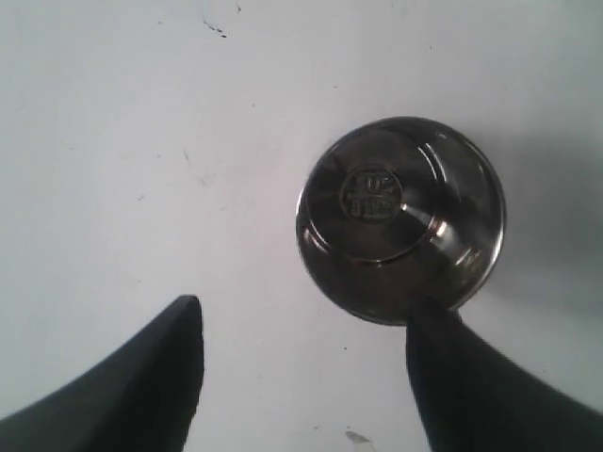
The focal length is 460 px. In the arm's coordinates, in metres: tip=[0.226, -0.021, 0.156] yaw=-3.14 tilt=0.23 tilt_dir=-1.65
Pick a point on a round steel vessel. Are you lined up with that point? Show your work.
Round steel vessel: pixel (400, 217)
Where the gripper would land: (298, 232)
Gap right in the image ≈ 0.055 m
Gap up in the image ≈ 0.009 m
Image right, in the arm's axes = (cos(yaw), sin(yaw)) = (cos(-3.14), sin(-3.14)) = (-1.000, -0.002)
Image up, in the arm's axes = (-sin(yaw), cos(yaw)) = (0.002, -1.000)
Move = gap right × image right + gap up × image up = 0.055 × (-1.000, -0.002) + 0.009 × (0.002, -1.000) = (-0.055, -0.009) m
Goal = tip + move = (0.226, -0.021) + (-0.055, -0.009) = (0.171, -0.030) m
Length of the move = √((-0.055)² + (-0.009)²) = 0.056 m
Lined up (within 0.02 m)? 0.056 ≥ 0.02, so no
